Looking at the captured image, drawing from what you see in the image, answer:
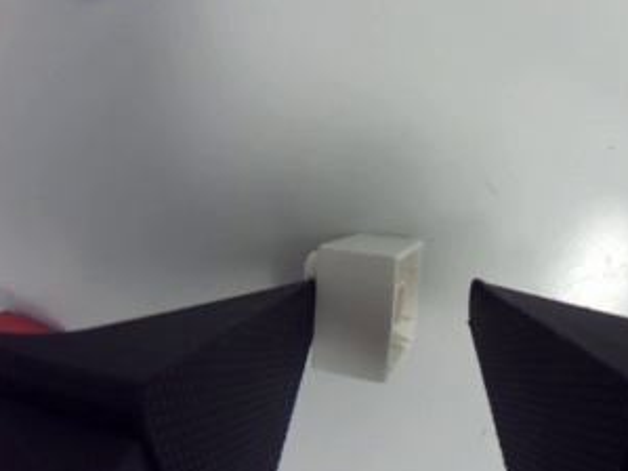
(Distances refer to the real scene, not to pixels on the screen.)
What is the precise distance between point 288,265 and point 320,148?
0.04 m

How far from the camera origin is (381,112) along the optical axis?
0.440 ft

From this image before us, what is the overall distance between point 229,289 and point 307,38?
0.261ft

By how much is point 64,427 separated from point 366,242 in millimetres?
91

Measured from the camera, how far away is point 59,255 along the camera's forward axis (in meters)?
0.16

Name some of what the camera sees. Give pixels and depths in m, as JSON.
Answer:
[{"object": "white brick", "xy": [366, 308], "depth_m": 0.109}]

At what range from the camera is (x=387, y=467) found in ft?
0.49

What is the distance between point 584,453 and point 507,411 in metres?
0.03

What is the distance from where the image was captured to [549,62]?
0.12 meters

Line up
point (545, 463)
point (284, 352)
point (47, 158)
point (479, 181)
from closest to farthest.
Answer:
point (545, 463) → point (284, 352) → point (479, 181) → point (47, 158)

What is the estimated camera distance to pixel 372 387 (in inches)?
5.72

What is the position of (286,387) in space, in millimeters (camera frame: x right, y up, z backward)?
(-6, -32, -96)

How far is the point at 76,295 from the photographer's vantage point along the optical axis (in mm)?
157

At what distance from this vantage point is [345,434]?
5.86 inches

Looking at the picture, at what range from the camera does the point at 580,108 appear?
0.12 meters

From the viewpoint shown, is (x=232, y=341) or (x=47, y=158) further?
(x=47, y=158)

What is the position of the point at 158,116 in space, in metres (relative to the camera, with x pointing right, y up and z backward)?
(-0.051, 0.036, -0.144)

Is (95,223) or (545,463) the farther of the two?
(95,223)
